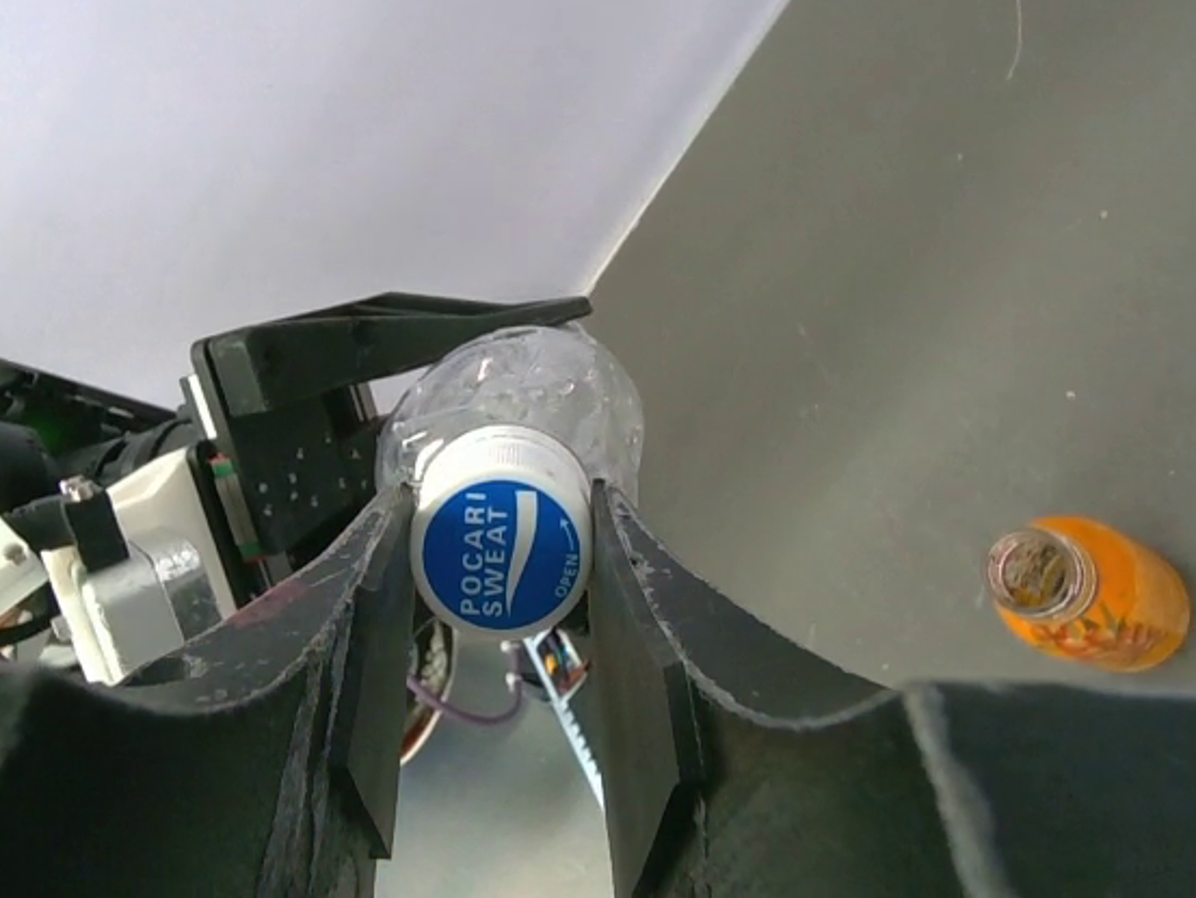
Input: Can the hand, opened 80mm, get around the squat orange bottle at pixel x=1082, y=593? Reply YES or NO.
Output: YES
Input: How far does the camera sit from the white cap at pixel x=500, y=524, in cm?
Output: roughly 13.0cm
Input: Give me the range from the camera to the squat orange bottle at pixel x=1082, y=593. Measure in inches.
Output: roughly 13.4in
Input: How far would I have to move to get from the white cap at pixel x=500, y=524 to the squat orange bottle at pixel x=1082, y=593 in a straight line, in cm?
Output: roughly 31.8cm
